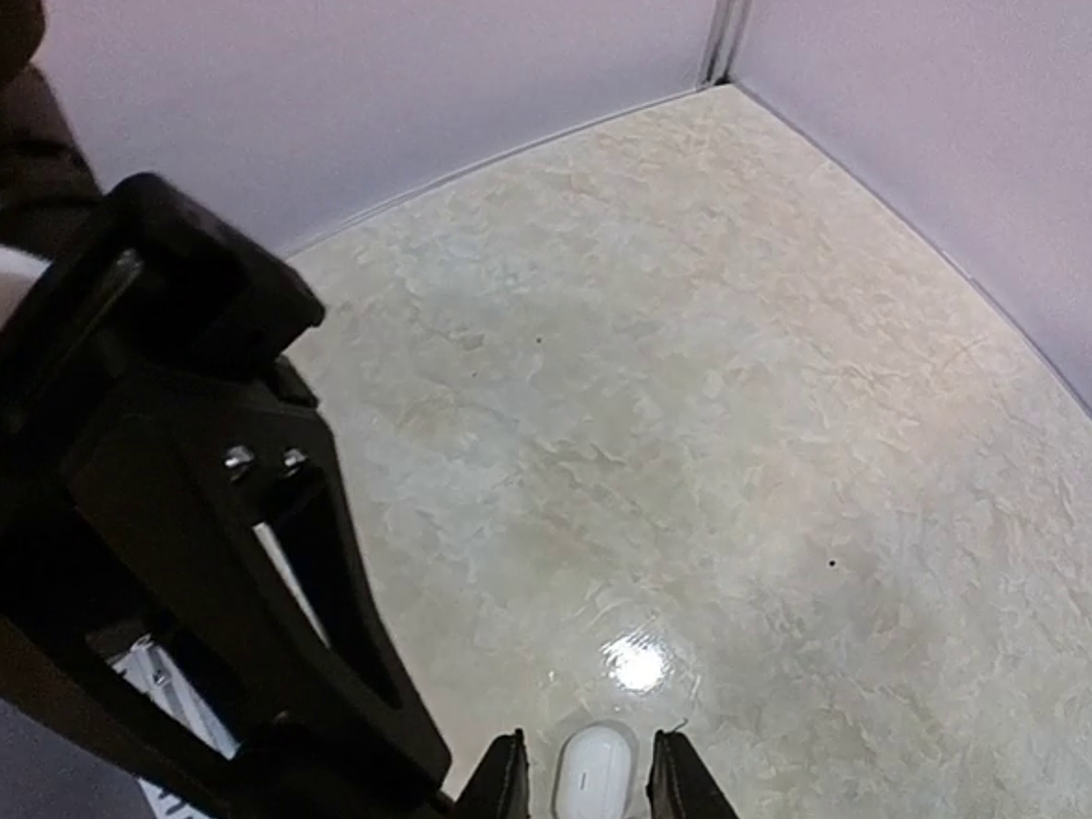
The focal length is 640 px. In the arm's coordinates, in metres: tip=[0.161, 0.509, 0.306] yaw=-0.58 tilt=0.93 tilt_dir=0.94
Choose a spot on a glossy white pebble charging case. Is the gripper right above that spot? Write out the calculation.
Glossy white pebble charging case: at (598, 754)
Going straight down, the gripper lands at: (559, 752)
Gap right in the image ≈ 0.022 m
Gap up in the image ≈ -0.001 m
Image right, in the arm's axes = (cos(yaw), sin(yaw)) = (cos(-0.58), sin(-0.58)) = (0.836, -0.548)
Image up, in the arm's axes = (-sin(yaw), cos(yaw)) = (0.548, 0.836)
Move = gap right × image right + gap up × image up = 0.022 × (0.836, -0.548) + (-0.001) × (0.548, 0.836) = (0.018, -0.013) m
Target = tip + move = (0.161, 0.509) + (0.018, -0.013) = (0.179, 0.496) m
Distance to move = √(0.018² + (-0.013)²) = 0.022 m
Lined up (within 0.02 m)? 0.022 ≥ 0.02, so no
